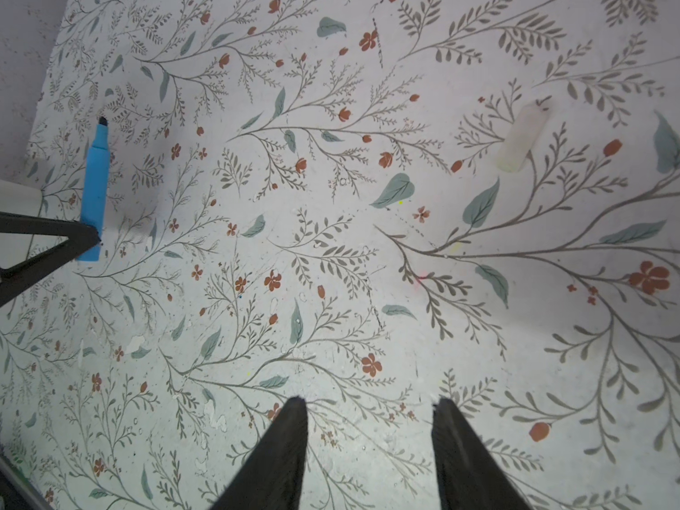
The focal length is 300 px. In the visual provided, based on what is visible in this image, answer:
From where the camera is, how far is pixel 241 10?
1.064 feet

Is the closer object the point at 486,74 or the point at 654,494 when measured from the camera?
the point at 654,494

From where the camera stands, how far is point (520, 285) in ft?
0.55

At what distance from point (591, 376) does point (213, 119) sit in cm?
36.9

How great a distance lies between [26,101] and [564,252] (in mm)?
852

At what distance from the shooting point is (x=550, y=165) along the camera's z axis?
166 millimetres

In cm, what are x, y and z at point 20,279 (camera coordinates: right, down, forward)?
(-23.2, 1.6, 24.8)

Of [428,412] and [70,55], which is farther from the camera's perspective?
[70,55]

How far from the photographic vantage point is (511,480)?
16.0 centimetres

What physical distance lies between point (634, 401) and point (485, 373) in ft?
0.23

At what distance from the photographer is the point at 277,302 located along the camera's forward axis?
0.25 meters

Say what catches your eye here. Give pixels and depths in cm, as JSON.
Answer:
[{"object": "pale translucent stubby cap", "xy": [523, 137], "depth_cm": 17.2}]

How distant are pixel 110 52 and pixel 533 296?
23.61 inches

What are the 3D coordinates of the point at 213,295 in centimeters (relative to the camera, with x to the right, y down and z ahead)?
(-11.4, 3.5, 29.1)

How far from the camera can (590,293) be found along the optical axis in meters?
0.15

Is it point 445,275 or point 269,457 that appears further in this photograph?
point 445,275

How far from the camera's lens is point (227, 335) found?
0.907ft

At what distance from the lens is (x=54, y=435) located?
0.39 meters
